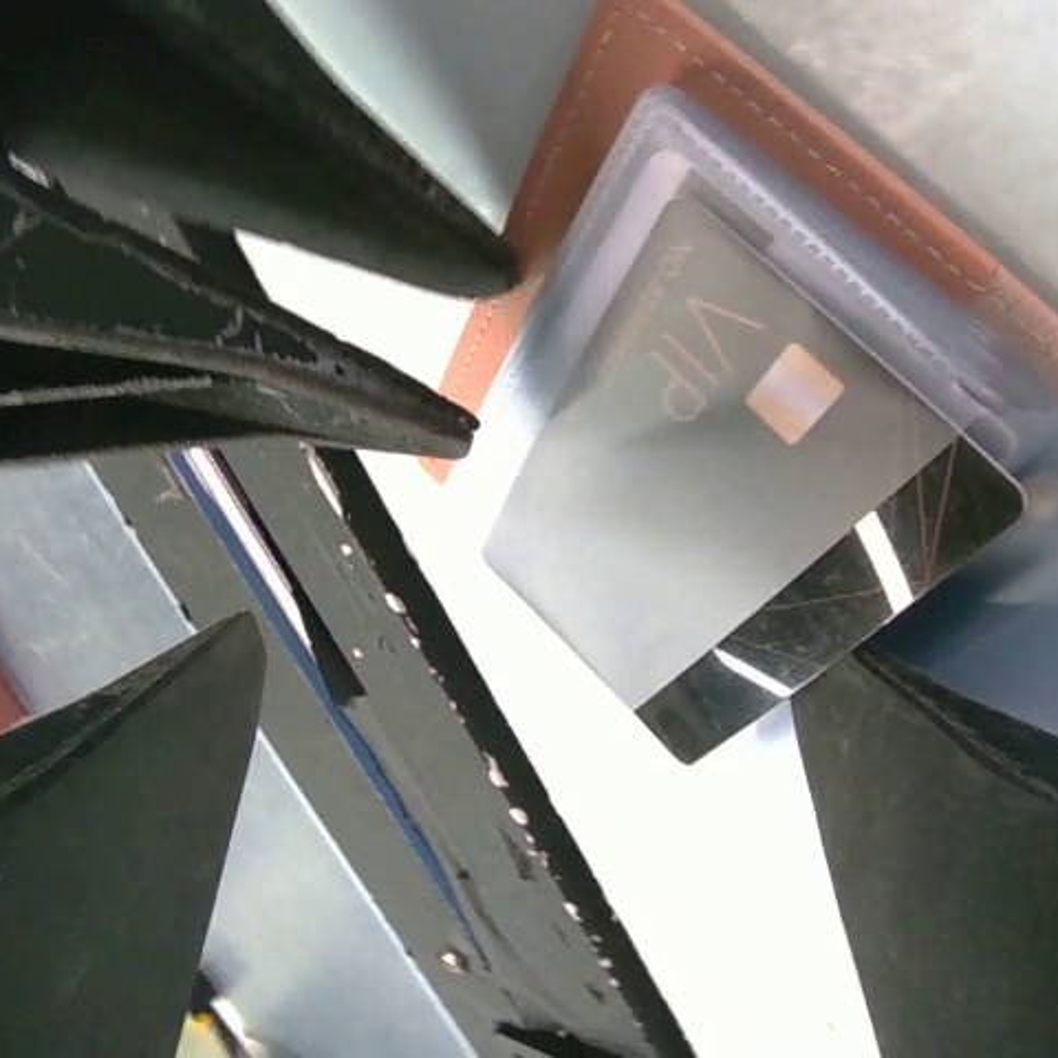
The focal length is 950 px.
<question>Give your best guess for how wide the dark grey credit card seen at (750, 497) is. Use millimetres. Answer in a sentence.</question>
<answer>The true width of the dark grey credit card seen at (750, 497) is 54 millimeters.</answer>
<question>Give the depth of the dark grey credit card seen at (750, 497) relative to the camera. Use millimetres. Answer in a sentence.</question>
<answer>The camera sees the dark grey credit card seen at (750, 497) at a depth of 128 millimeters.</answer>
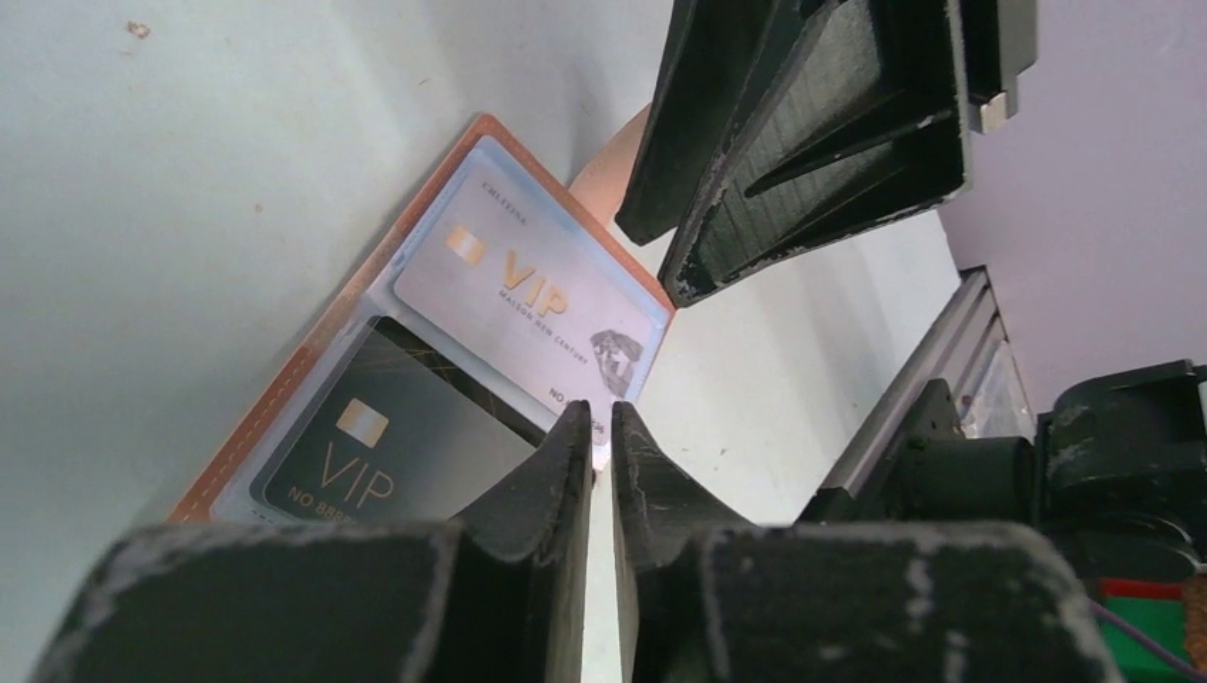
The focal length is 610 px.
<question>Give the depth of the pale credit card seen at (513, 281) relative to the camera. Use millimetres. Answer in a sentence.</question>
<answer>The camera sees the pale credit card seen at (513, 281) at a depth of 194 millimeters.</answer>
